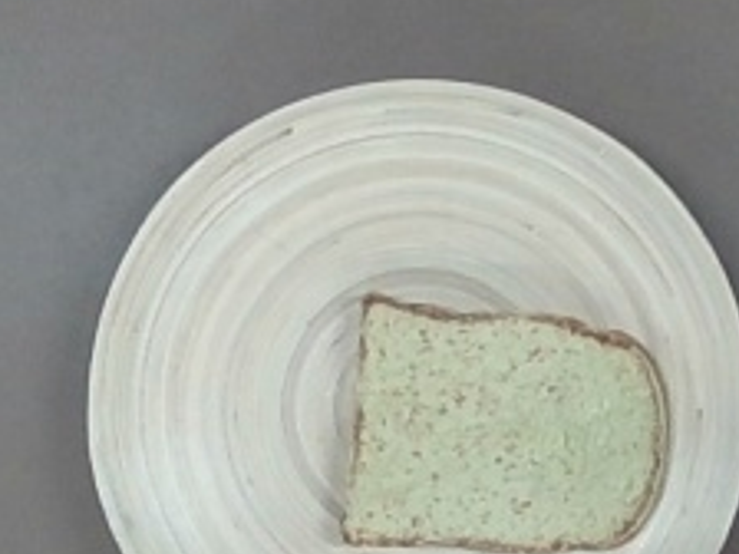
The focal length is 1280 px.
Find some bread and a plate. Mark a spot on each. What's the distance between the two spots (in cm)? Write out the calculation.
Bread: at (513, 433), depth ≈ 59.2 cm
Plate: at (460, 196), depth ≈ 59.3 cm
Offset in the image plane ≈ 11.3 cm
Depth offset = 59.3 - 59.2 = 0.1 cm
Straight-line distance = sqrt(offset in the image plane^2 + depth offset^2) = sqrt(11.3^2 + 0.1^2) = 11.3 cm
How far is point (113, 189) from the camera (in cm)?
61.9
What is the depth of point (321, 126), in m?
0.58
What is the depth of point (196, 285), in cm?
59.3
